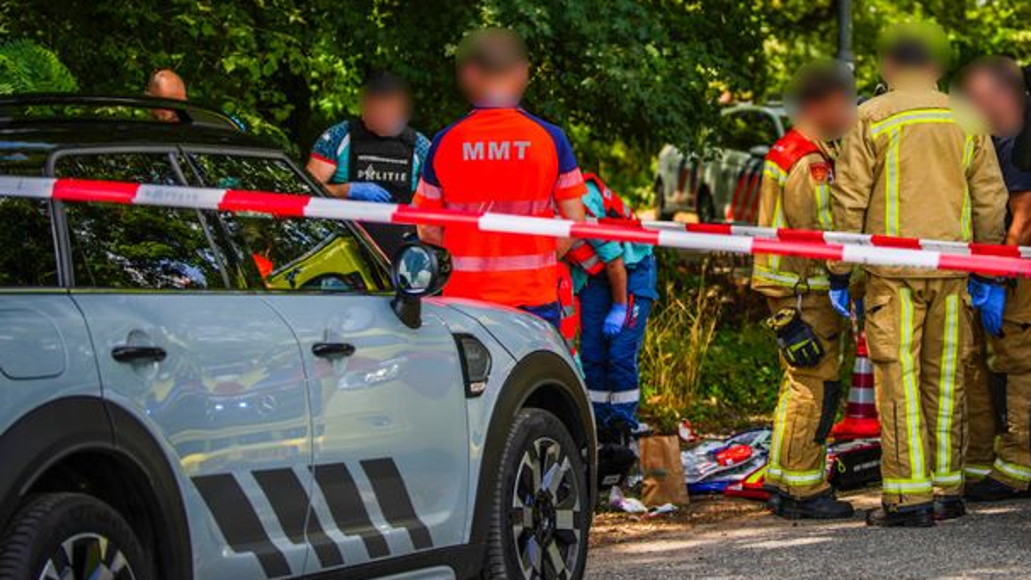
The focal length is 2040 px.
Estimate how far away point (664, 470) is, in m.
9.703
